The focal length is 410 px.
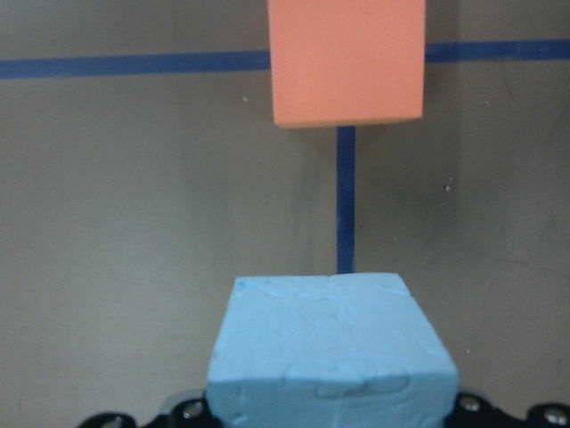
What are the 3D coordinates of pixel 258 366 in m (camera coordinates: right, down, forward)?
(-0.007, 0.039, 0.107)

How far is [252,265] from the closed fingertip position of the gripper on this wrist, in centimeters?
9.7

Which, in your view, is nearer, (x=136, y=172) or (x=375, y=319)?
(x=375, y=319)

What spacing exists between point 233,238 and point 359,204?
0.250 feet

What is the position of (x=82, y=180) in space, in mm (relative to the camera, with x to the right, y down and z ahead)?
(-121, -20, 245)

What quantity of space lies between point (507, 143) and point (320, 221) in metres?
0.112

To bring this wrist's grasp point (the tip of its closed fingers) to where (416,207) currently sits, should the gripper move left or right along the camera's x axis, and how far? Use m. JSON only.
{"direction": "right", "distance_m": 0.062}

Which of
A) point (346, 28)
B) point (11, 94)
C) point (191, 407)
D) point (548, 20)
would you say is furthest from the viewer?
point (11, 94)

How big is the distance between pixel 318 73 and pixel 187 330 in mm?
172

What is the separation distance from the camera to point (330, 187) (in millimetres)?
237

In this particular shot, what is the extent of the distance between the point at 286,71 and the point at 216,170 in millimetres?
83

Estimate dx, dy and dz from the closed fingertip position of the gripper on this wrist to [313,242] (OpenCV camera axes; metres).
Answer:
(0.004, -0.041, 0.083)

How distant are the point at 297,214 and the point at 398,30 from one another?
0.110 meters

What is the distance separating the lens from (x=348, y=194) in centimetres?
23.7

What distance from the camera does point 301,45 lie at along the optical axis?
0.174 meters

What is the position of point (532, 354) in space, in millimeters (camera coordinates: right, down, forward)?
(147, 84, 247)

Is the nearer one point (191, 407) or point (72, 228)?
point (191, 407)

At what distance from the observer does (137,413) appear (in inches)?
10.56

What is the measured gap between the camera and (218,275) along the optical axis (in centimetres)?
25.0

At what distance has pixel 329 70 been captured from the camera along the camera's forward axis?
0.175 meters

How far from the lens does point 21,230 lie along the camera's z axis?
0.827 feet

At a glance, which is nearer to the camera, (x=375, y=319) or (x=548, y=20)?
(x=375, y=319)

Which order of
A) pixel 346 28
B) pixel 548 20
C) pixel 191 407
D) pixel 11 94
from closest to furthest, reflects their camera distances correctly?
pixel 191 407, pixel 346 28, pixel 548 20, pixel 11 94

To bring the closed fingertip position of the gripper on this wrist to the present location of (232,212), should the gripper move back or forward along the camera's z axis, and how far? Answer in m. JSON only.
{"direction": "forward", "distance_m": 0.083}

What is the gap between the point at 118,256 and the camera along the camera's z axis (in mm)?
251

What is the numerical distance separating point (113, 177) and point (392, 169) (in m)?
0.162

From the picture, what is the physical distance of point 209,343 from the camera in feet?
0.844
